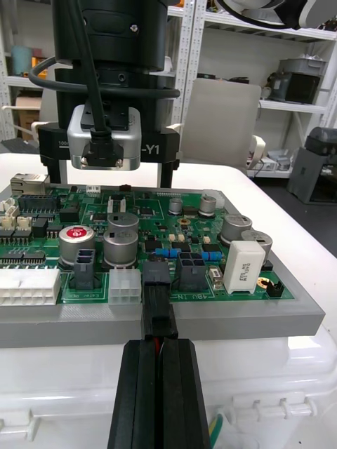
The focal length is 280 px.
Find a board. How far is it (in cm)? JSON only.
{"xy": [190, 235], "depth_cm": 17.8}
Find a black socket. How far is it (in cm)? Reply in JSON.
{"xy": [155, 270], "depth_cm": 12.3}
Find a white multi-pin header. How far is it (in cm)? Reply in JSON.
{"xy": [27, 287], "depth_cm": 11.1}
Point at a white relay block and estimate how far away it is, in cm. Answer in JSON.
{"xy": [243, 266], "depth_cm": 12.3}
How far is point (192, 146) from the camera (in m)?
1.689
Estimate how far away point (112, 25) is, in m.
0.181
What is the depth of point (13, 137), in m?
1.949
